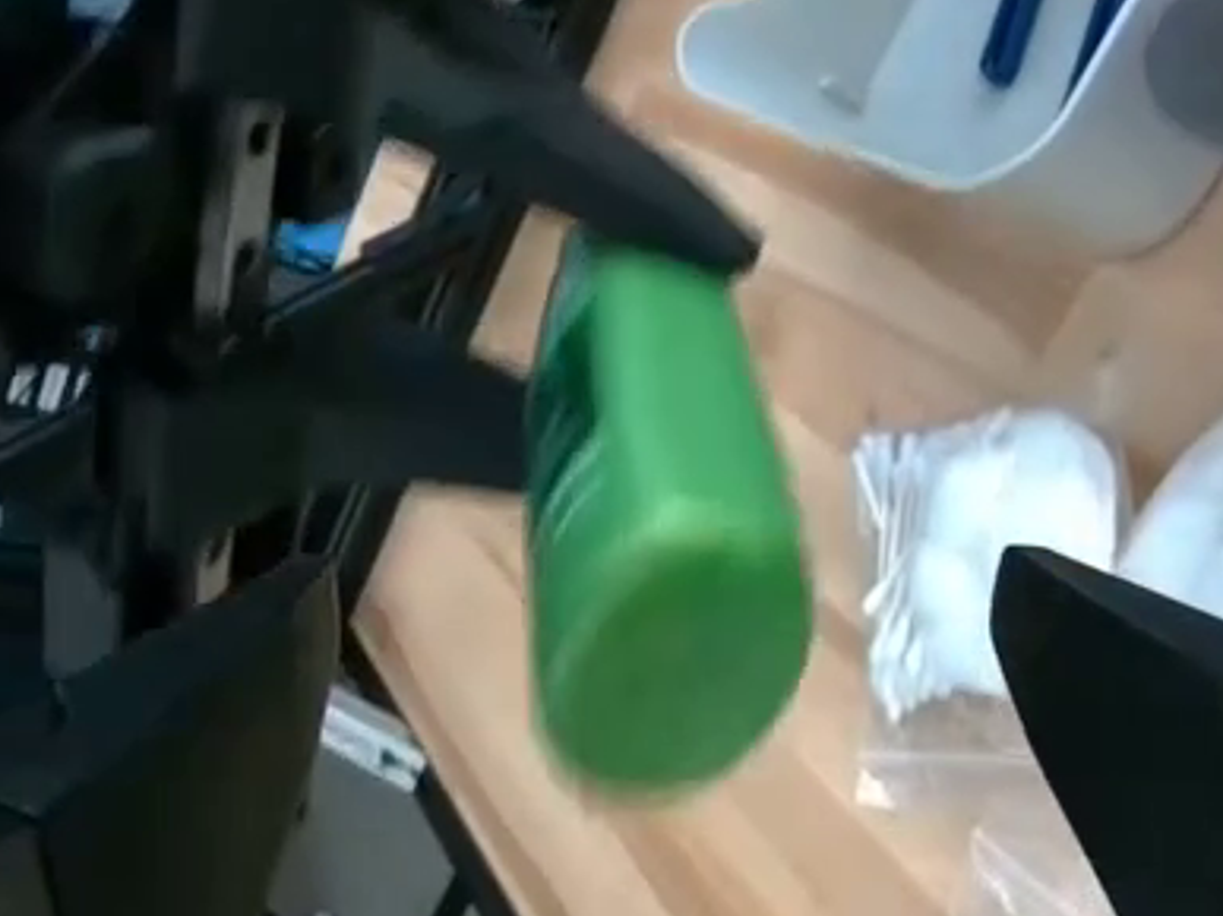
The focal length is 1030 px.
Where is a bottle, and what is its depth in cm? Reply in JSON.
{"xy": [662, 554], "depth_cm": 8.7}
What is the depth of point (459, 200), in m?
0.502
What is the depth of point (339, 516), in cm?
55.8
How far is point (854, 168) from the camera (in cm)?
35.5
